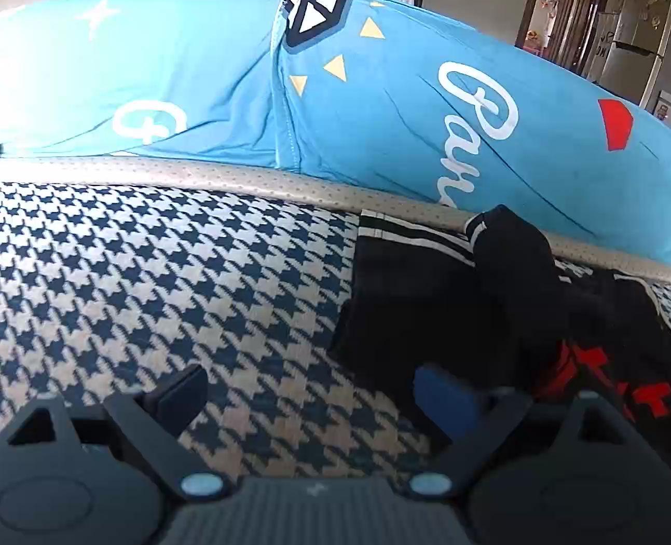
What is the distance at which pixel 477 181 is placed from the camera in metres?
0.333

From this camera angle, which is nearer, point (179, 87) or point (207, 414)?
point (207, 414)

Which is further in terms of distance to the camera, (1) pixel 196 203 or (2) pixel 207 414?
(1) pixel 196 203

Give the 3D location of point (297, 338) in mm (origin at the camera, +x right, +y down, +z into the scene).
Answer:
(-21, 36, 213)

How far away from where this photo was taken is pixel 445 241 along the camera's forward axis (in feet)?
0.938

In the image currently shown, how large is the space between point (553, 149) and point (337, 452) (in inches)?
12.98

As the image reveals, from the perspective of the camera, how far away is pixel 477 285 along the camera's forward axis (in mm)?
249

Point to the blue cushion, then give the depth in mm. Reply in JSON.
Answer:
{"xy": [411, 104], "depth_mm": 302}

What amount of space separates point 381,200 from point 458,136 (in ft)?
0.306

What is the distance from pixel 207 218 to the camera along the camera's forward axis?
0.895ft

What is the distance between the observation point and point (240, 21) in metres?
0.267

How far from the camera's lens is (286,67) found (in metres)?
0.283

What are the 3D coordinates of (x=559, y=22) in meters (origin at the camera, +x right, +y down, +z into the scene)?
(2.610, -2.860, 3.187)

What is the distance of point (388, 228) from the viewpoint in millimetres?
288

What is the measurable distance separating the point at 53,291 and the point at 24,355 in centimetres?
4.9

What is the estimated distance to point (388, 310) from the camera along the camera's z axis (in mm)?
220

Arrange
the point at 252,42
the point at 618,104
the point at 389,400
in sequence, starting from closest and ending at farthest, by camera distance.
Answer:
the point at 389,400, the point at 252,42, the point at 618,104

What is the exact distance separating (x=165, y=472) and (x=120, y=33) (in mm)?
360
